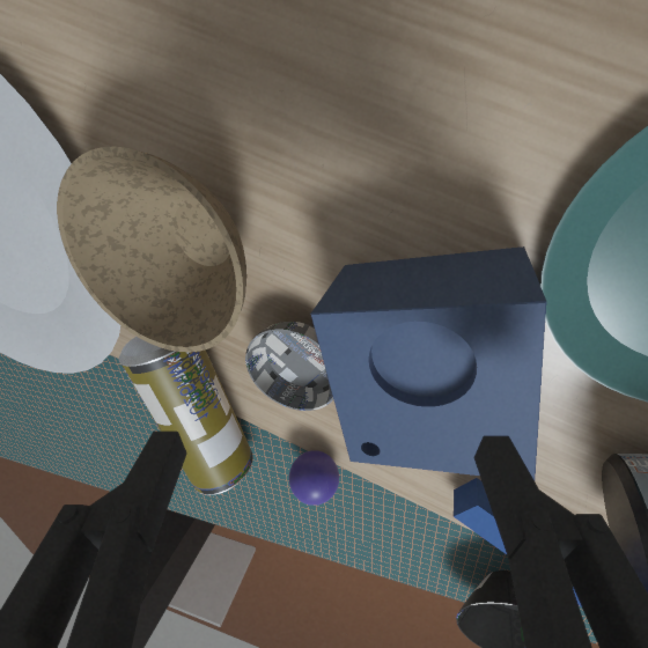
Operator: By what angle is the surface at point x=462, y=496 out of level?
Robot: ~90°
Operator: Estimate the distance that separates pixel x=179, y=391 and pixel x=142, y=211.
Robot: ~11.6 cm
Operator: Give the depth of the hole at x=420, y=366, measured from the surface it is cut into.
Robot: ~0.7 cm
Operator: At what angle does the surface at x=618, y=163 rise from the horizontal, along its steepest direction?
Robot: ~25°
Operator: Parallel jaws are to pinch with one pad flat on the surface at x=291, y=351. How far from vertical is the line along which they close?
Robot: ~0°
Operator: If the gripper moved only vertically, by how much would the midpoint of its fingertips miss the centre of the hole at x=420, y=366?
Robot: ~2.6 cm
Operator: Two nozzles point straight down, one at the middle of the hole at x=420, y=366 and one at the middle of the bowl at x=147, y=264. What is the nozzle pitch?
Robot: ~14.4 cm
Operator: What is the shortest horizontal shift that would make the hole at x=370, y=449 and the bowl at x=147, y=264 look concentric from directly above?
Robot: ~15.1 cm
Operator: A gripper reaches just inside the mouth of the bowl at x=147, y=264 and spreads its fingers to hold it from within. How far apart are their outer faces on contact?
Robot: ~10.2 cm
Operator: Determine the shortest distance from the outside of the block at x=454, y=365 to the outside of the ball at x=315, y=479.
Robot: ~6.8 cm
